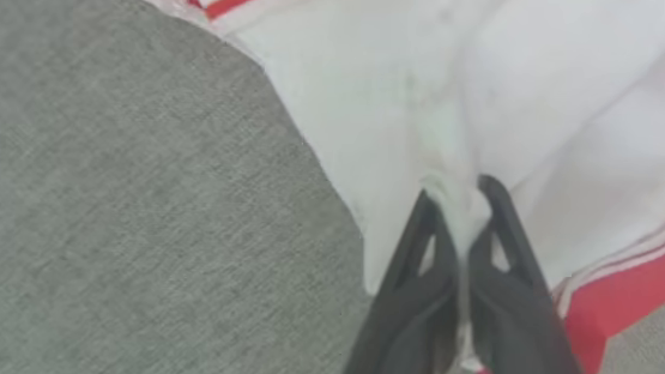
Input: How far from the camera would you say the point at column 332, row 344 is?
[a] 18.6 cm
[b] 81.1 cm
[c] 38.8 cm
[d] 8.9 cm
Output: a
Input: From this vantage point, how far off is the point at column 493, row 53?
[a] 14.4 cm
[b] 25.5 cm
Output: a
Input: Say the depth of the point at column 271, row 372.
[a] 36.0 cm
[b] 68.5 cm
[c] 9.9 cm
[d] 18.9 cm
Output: d
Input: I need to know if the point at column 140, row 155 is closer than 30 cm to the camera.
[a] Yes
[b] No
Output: a
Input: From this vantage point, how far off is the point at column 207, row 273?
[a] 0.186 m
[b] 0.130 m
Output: a
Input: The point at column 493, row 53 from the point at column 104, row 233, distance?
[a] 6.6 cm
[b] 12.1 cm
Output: b
